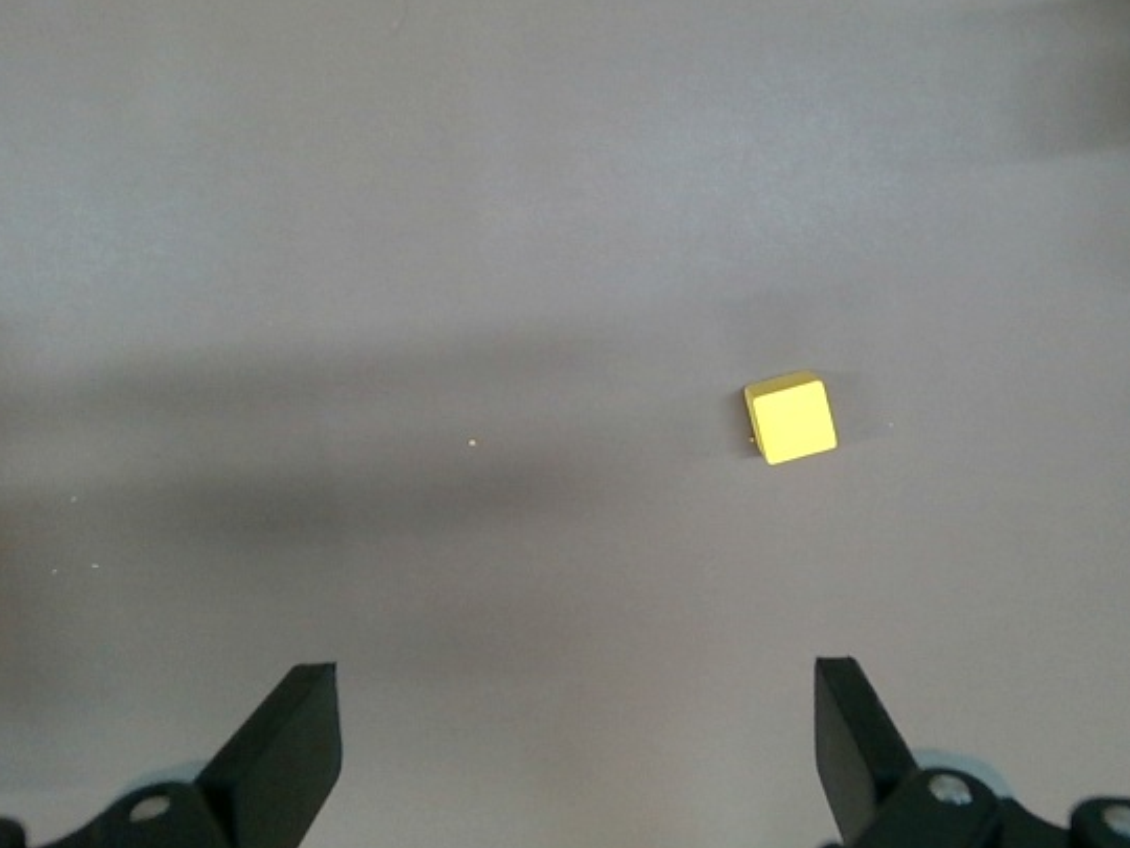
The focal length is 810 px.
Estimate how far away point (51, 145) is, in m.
0.575
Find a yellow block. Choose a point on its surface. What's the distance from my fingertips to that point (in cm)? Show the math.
Where the fingertips would meet: pixel (577, 675), depth ≈ 16.4 cm
Yellow block: pixel (789, 407), depth ≈ 55.3 cm
Forward = object depth - fingertip depth = 55.3 - 16.4 = 38.9 cm
Right of the fingertips ≈ 11.9 cm
Down from the fingertips ≈ -4.1 cm
Straight-line distance = √(forward² + right² + down²) = √(38.9² + 11.9² + (-4.1)²) = 40.9 cm
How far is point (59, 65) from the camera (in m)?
0.567
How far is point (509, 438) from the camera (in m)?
0.605
